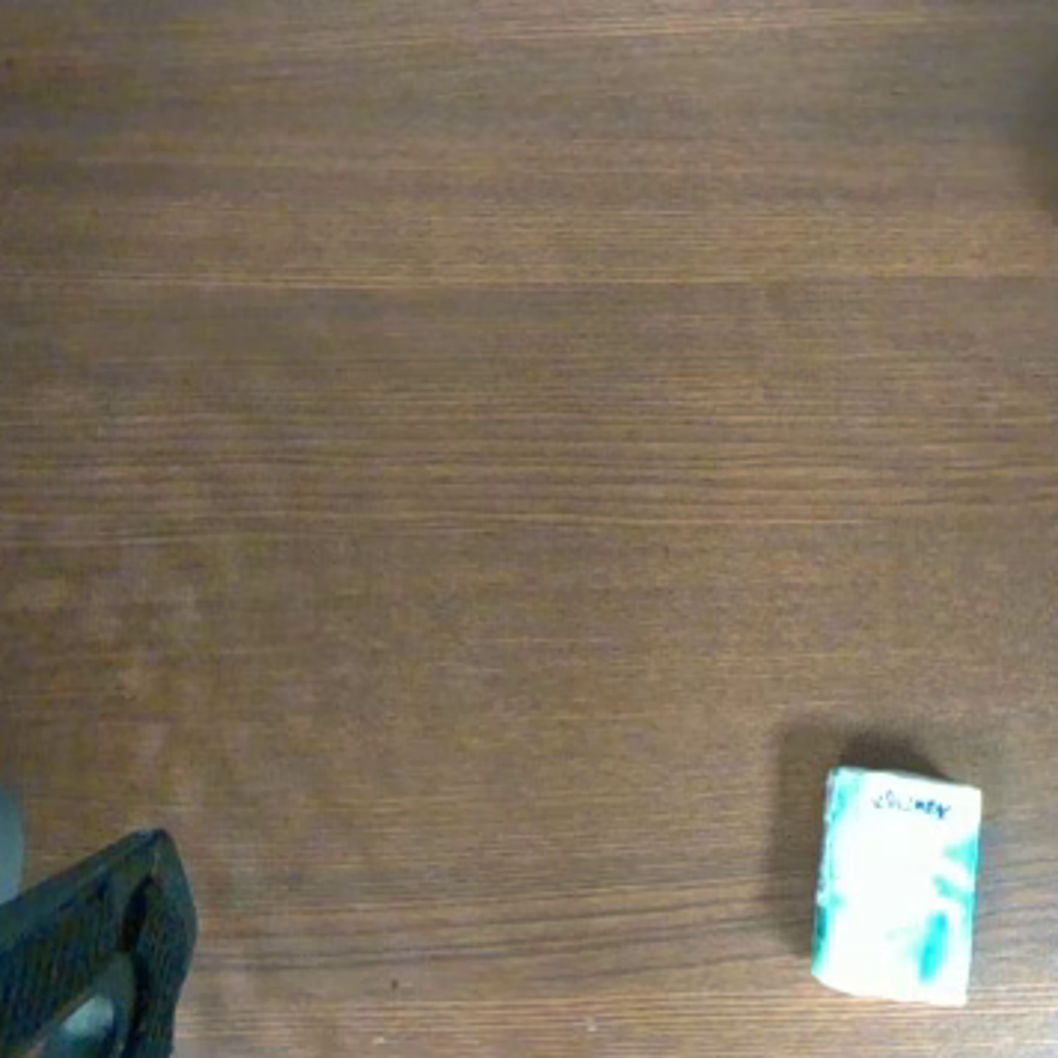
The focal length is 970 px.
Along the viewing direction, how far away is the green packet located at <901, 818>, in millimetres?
345
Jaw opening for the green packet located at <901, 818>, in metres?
0.053
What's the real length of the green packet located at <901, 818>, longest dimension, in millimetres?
76
